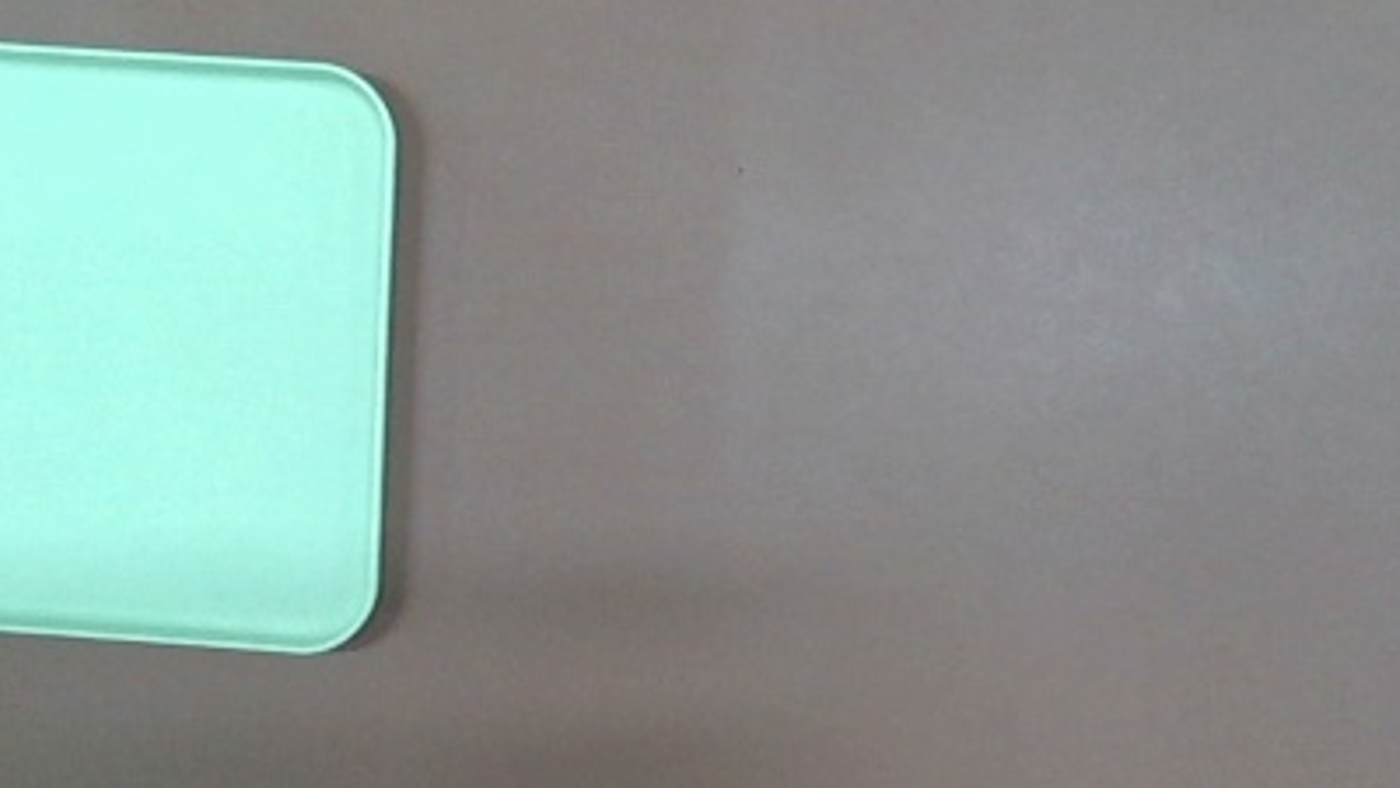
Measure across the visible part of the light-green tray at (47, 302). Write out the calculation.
Real size ≈ 26.5 cm
Edge pixels: (20, 627), (57, 50)
Apparent size = √((57 − 20)² + (627 − 50)²) = 578 px
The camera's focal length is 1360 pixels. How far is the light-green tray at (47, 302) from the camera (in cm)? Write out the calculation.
Depth = focal length × real size / apparent size = 1360 × 26.5 / 578 = 62.4 cm
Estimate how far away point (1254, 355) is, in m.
0.607
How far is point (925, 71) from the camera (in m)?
0.599
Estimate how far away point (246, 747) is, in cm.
63.5
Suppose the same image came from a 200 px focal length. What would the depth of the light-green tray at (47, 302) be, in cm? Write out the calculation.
Depth = focal length × real size / apparent size = 200 × 26.5 / 578 = 9.2 cm
